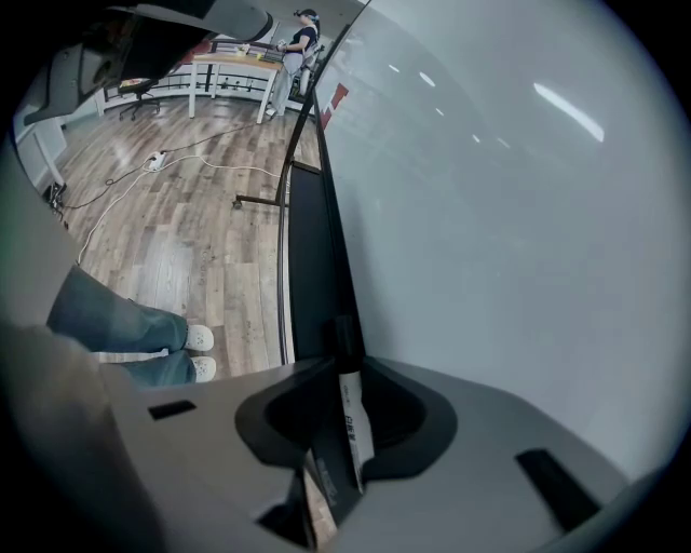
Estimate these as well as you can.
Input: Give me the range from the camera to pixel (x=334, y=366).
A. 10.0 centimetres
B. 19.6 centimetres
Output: A
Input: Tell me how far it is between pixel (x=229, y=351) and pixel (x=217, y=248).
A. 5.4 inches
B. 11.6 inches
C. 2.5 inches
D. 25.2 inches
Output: D
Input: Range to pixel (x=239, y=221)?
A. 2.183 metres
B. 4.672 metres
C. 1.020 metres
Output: C
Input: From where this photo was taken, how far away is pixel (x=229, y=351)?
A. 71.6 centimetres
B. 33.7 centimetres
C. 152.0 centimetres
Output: A
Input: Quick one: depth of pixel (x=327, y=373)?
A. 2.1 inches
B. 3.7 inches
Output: B
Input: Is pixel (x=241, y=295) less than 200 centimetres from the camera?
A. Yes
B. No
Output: A
